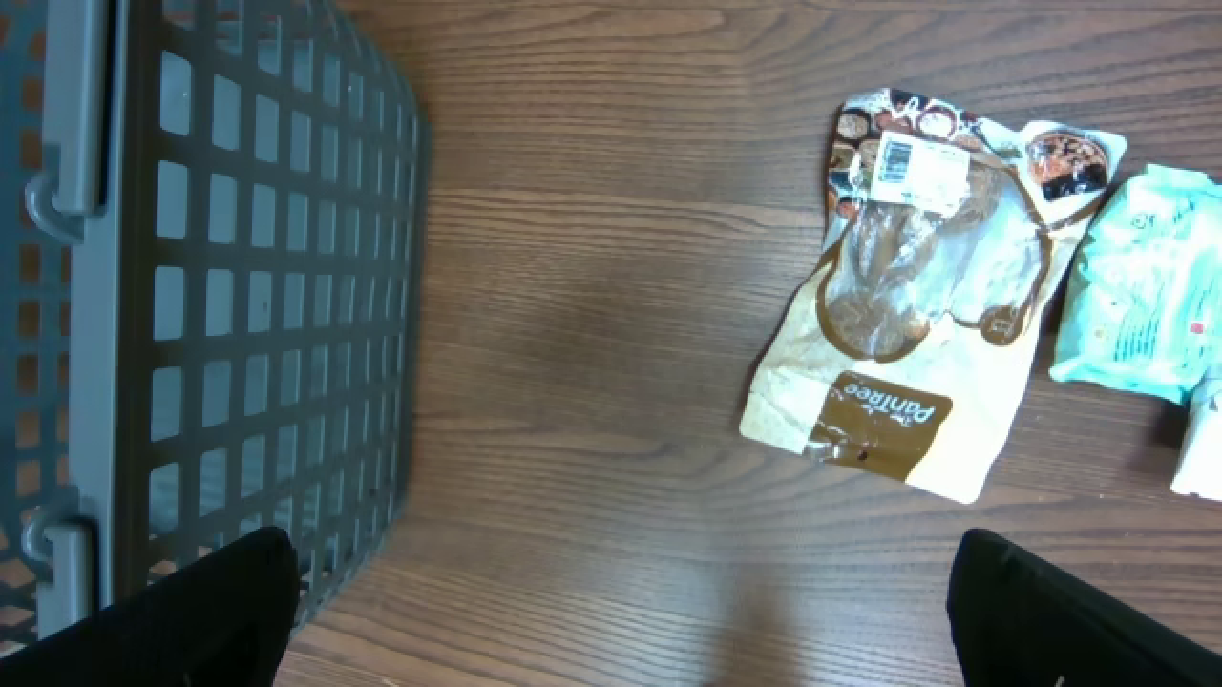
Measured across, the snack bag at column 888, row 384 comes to 0.128 metres.
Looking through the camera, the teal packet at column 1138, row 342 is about 0.338 metres away.
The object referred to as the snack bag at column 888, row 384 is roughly 0.218 metres long.
